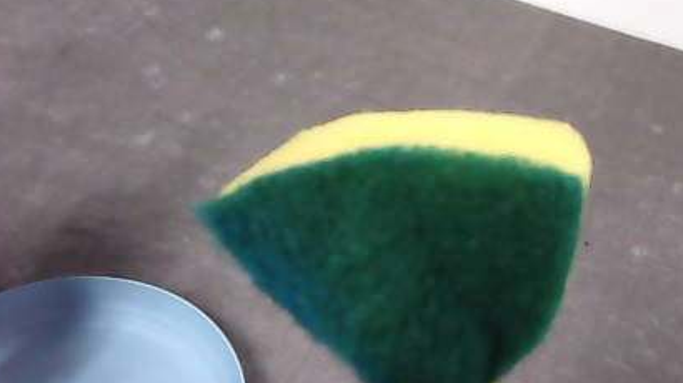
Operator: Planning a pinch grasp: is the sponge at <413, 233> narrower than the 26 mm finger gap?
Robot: nope
